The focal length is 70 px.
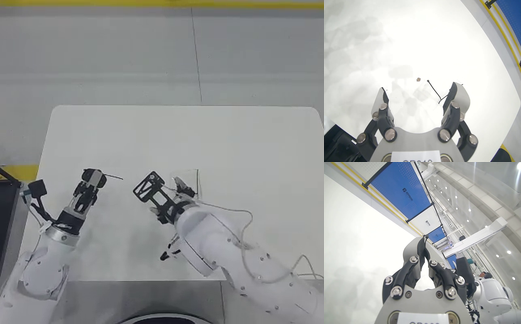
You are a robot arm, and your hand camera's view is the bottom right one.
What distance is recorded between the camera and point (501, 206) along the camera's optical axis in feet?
11.61

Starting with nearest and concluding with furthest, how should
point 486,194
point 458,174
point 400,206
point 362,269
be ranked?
point 362,269 < point 400,206 < point 486,194 < point 458,174

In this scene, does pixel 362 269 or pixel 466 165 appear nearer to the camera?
pixel 362 269

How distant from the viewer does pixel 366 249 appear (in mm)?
225

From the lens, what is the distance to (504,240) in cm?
381.4

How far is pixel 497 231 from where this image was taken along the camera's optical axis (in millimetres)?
3605

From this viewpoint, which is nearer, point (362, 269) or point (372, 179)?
point (362, 269)

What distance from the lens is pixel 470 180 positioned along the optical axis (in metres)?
4.35

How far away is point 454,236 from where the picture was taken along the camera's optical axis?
600.0 centimetres

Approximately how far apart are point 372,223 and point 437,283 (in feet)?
1.15

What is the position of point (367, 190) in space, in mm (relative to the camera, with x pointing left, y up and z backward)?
(1267, 1175, -1524)

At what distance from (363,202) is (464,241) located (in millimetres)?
5289

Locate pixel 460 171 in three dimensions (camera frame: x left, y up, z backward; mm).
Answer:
(-2449, 4800, -4548)

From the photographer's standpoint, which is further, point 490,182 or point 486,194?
point 486,194

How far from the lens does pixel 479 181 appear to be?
393.4 cm

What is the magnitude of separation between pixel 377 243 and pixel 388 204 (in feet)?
7.28

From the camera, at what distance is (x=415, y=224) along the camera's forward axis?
9.756ft

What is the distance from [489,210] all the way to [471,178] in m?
2.33

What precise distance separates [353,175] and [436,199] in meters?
6.44

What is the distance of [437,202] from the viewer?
6.50 meters

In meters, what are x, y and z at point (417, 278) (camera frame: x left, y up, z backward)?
(0.008, -0.047, -0.097)

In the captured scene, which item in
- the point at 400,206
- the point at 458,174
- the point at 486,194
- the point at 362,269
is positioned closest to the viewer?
the point at 362,269

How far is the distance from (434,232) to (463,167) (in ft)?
15.36
